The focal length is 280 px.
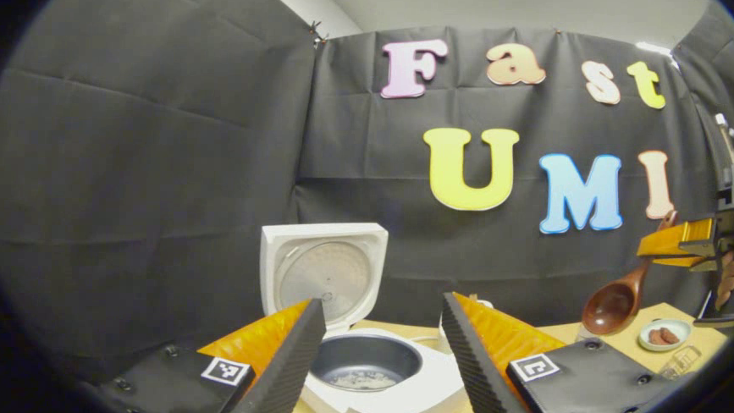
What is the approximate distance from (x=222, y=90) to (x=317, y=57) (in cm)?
68.1

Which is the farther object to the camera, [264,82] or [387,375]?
[264,82]

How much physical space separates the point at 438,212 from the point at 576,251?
0.568 meters

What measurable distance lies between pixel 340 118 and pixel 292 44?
0.503 meters

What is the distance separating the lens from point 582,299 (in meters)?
0.747

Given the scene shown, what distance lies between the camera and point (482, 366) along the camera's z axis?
0.077m

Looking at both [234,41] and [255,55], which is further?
[255,55]

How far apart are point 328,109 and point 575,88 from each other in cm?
110.0

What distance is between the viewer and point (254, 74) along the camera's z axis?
0.854m

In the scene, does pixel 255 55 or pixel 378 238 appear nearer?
pixel 378 238

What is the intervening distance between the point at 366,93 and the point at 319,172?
439 mm

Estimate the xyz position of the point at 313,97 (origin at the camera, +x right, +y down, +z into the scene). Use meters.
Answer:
(-0.259, -0.576, 1.161)

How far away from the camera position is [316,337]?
0.433 feet

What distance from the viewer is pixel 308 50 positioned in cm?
113.4

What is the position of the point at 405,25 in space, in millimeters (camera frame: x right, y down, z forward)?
(430, -2433, 2520)

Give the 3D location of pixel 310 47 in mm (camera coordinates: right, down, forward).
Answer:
(-307, -912, 1140)

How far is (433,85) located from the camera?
983mm

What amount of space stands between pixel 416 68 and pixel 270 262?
3.499 feet

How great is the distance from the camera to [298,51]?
1.066 m

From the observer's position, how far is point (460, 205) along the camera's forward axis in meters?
0.895

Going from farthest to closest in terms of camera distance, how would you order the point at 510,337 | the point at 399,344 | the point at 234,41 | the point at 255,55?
the point at 255,55, the point at 234,41, the point at 399,344, the point at 510,337

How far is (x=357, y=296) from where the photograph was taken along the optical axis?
56.4 cm

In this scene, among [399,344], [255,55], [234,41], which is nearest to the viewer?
[399,344]
